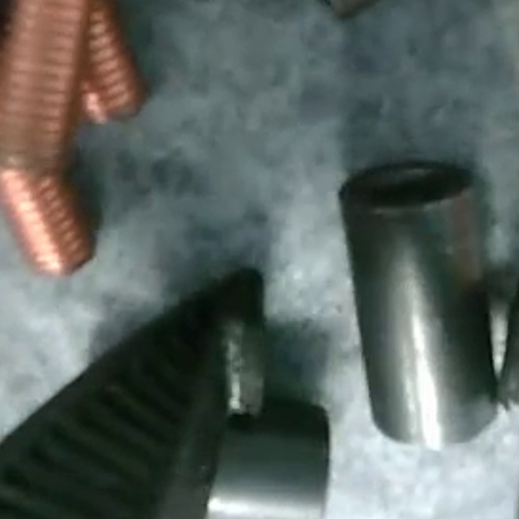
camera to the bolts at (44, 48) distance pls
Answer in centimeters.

9.3

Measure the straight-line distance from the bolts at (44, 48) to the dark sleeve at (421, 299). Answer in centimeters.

5.5

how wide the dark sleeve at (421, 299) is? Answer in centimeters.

1.7

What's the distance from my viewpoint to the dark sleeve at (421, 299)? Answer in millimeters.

109

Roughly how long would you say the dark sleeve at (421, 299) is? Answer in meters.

0.038

